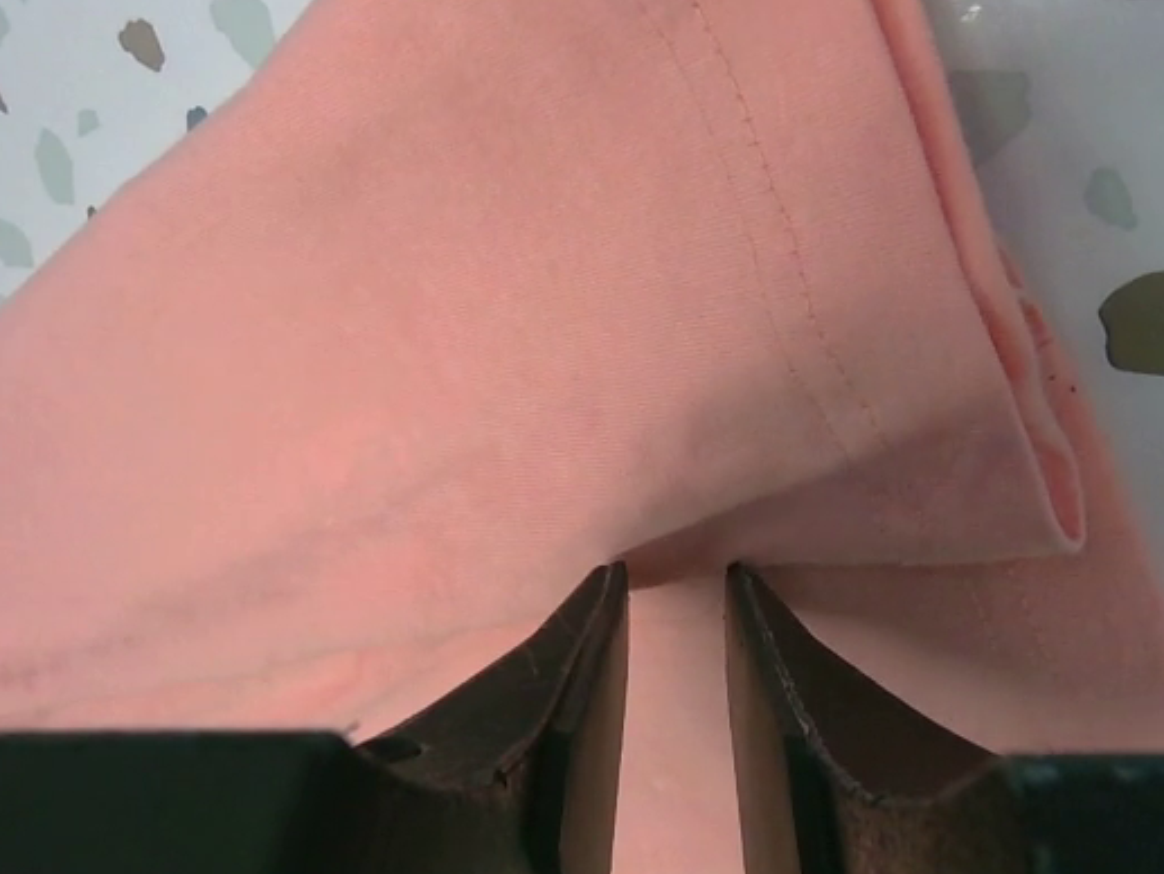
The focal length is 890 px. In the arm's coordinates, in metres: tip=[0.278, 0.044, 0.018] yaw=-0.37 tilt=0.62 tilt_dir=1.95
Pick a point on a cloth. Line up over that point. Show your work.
Cloth: at (577, 253)
Going straight down, the gripper lands at: (694, 564)
Gap right in the image ≈ -0.019 m
Gap up in the image ≈ 0.053 m
Image right, in the arm's axes = (cos(yaw), sin(yaw)) = (cos(-0.37), sin(-0.37)) = (0.932, -0.362)
Image up, in the arm's axes = (-sin(yaw), cos(yaw)) = (0.362, 0.932)
Move = gap right × image right + gap up × image up = -0.019 × (0.932, -0.362) + 0.053 × (0.362, 0.932) = (0.001, 0.056) m
Target = tip + move = (0.278, 0.044) + (0.001, 0.056) = (0.279, 0.100) m
Length of the move = √(0.001² + 0.056²) = 0.056 m
Lined up before the move (within 0.02 m)? 0.056 ≥ 0.02, so no
